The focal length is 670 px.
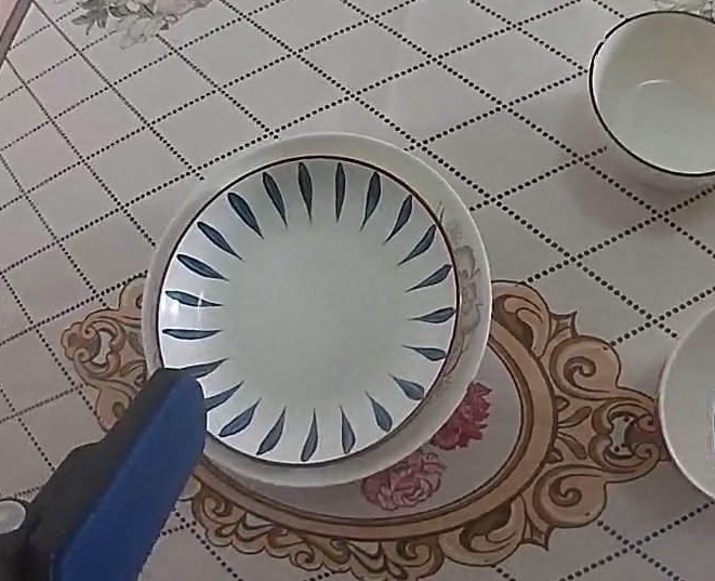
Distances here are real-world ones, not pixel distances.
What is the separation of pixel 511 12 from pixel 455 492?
33.0cm

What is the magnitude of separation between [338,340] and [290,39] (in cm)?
23.9

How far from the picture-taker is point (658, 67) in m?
0.389

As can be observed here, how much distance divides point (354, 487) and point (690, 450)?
191 millimetres

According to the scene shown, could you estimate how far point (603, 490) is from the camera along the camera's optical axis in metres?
0.352

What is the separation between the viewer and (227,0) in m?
0.503

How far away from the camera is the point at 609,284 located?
380 mm

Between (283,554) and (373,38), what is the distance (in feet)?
1.170

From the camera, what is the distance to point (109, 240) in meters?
0.469

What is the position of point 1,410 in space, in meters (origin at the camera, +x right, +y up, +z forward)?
(-0.274, -0.099, 0.456)

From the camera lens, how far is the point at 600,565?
341 millimetres

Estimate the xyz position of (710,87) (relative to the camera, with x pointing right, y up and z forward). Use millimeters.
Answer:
(230, 130, 379)

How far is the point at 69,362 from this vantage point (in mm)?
452

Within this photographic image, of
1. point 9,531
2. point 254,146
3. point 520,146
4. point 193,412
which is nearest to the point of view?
point 9,531

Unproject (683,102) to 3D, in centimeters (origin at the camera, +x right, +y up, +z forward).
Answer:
(21.6, 12.2, 39.3)

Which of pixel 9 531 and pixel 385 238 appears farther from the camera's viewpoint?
pixel 385 238

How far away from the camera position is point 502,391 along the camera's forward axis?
380 millimetres

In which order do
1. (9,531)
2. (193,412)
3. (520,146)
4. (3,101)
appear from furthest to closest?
(3,101)
(520,146)
(193,412)
(9,531)

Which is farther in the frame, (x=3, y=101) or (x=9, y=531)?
(x=3, y=101)

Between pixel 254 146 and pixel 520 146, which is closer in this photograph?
pixel 520 146

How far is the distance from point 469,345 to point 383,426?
6.2cm

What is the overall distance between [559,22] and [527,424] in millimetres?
280

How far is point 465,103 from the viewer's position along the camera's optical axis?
1.414ft
